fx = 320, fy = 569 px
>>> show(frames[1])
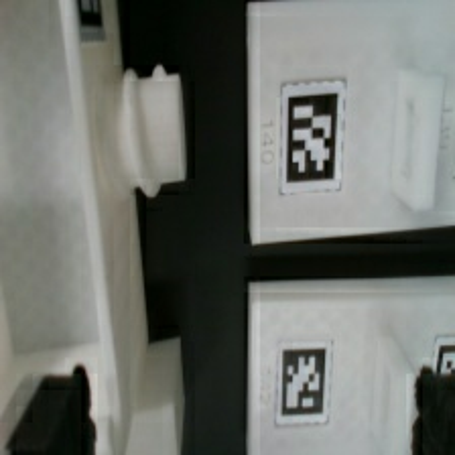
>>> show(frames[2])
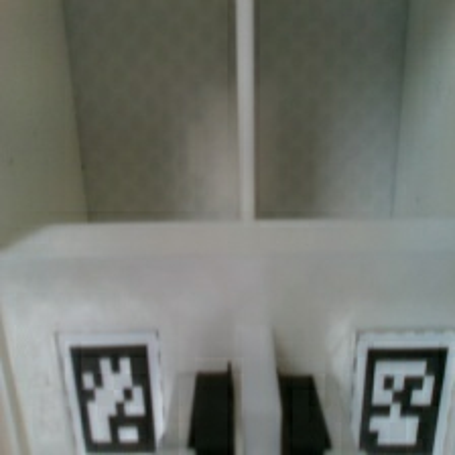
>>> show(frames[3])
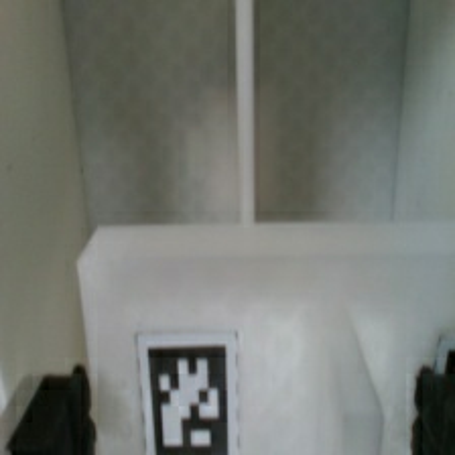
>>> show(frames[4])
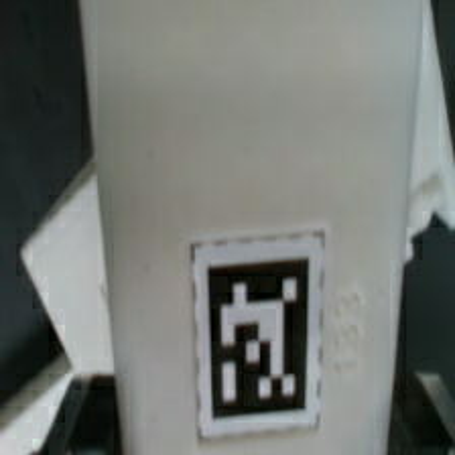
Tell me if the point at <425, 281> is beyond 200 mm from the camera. Yes
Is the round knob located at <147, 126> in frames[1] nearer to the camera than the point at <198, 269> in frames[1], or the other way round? The round knob located at <147, 126> in frames[1]
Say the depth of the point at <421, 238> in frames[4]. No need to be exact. 239 mm
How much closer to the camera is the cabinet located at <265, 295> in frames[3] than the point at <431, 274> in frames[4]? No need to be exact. 168 mm
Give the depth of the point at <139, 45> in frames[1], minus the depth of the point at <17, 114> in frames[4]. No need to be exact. -90 mm
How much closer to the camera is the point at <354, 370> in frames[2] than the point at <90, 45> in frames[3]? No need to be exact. 42 mm
